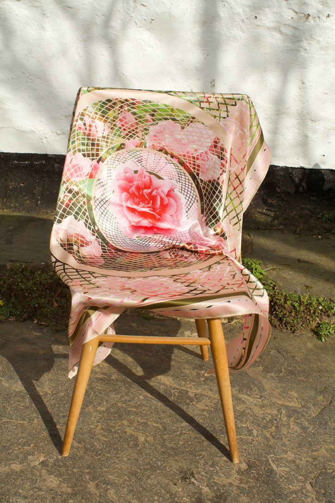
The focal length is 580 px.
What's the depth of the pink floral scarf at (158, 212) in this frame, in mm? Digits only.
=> 1529
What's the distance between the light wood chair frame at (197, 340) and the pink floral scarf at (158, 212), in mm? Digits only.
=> 386
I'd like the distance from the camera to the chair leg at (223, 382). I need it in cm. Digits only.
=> 127.2
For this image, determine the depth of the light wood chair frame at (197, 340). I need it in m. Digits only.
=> 1.308
